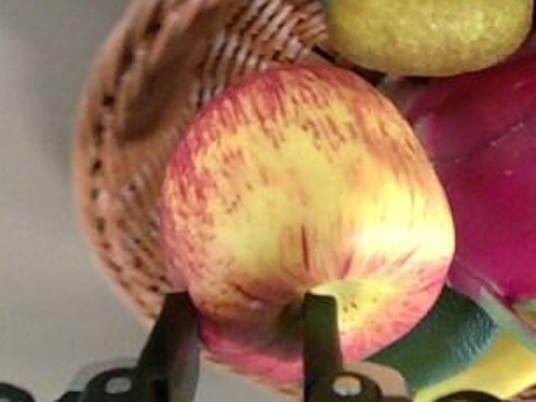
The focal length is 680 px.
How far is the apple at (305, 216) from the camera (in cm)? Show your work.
True size ≈ 6.5 cm
Edges: (175, 286), (425, 154)
Size in pixels = √((425 − 175)² + (286 − 154)²) = 283 px
Distance = focal length × true size / size in pixels = 680 × 6.5 / 283 = 15.6 cm
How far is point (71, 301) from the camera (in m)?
0.35
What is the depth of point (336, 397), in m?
0.12
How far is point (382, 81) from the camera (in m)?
0.23
